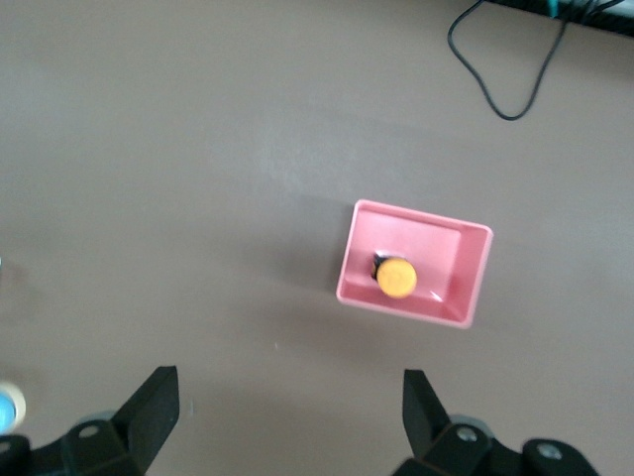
> Tell me the coordinates of the yellow button in the camera's frame of reference, where the axes are x right, y down, z forward, in centimetres.
7.6, 3.4, 38.9
